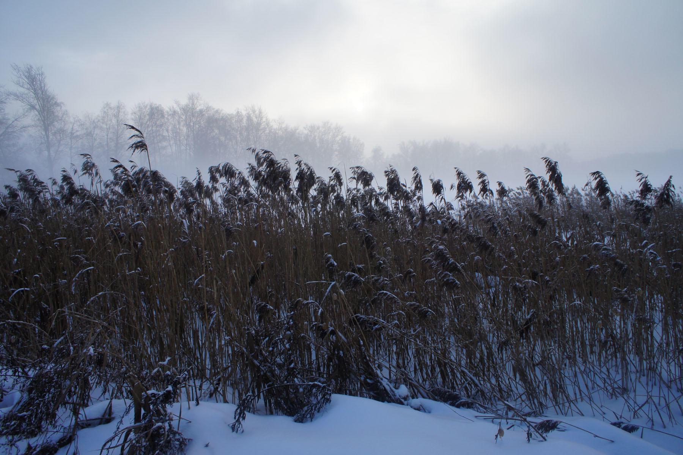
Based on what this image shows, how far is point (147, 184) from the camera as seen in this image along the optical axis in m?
3.19

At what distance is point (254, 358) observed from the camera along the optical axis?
6.17 feet

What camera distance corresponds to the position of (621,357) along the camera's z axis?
2301mm

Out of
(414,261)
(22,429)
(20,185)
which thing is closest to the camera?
(22,429)

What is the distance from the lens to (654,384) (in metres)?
2.23

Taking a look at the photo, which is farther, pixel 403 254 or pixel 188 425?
pixel 403 254

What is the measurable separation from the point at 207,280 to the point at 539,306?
273 cm

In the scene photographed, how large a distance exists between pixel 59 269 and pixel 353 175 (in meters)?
4.37

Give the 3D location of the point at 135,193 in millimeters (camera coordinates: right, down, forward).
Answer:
(-1883, -314, 2742)

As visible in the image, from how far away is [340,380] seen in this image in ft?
6.61

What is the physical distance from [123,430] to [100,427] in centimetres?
58

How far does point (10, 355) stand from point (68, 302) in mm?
1115

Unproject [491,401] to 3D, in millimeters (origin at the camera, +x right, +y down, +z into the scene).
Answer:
(1064, 1236, 2125)

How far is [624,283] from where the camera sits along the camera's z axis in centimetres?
322

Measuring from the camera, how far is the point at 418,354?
2379mm

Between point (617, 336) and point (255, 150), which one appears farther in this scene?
point (255, 150)

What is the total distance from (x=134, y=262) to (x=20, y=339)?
2.63ft

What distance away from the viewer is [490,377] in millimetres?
2293

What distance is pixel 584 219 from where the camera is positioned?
4.94m

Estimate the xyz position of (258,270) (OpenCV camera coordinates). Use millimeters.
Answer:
(-673, 346, 2432)

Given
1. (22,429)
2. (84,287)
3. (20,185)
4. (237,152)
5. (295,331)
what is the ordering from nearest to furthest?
(22,429) → (295,331) → (84,287) → (20,185) → (237,152)

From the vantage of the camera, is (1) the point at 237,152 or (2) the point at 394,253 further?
(1) the point at 237,152

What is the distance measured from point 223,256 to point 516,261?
3437 millimetres
